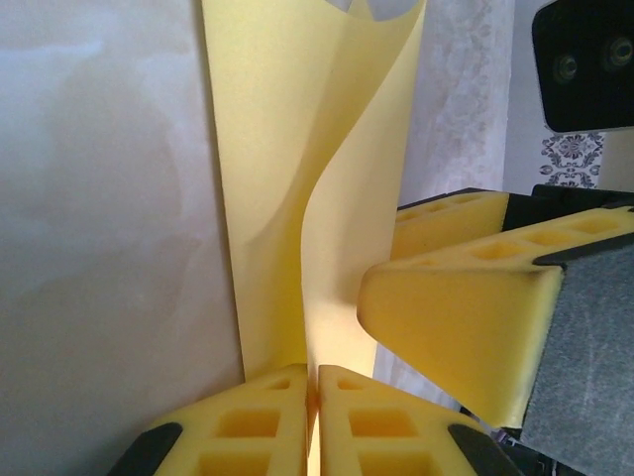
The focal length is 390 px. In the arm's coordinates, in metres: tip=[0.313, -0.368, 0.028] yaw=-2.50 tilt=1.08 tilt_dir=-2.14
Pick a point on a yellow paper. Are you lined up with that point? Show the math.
Yellow paper: pixel (313, 78)
Where the gripper would land if lowered straight down: (313, 383)
Error right in the picture ≈ 0.008 m
Error up in the picture ≈ 0.073 m
Picture right, in the arm's axes = (cos(yaw), sin(yaw)) = (cos(-2.50), sin(-2.50)) = (-0.801, -0.598)
Picture up, in the arm's axes = (-sin(yaw), cos(yaw)) = (0.598, -0.801)
Move = error right × picture right + error up × picture up = 0.008 × (-0.801, -0.598) + 0.073 × (0.598, -0.801) = (0.037, -0.063) m
Target = tip + move = (0.313, -0.368) + (0.037, -0.063) = (0.350, -0.431) m
Distance to move = √(0.037² + (-0.063)²) = 0.073 m
Lined up (within 0.02 m)? 0.073 ≥ 0.02, so no
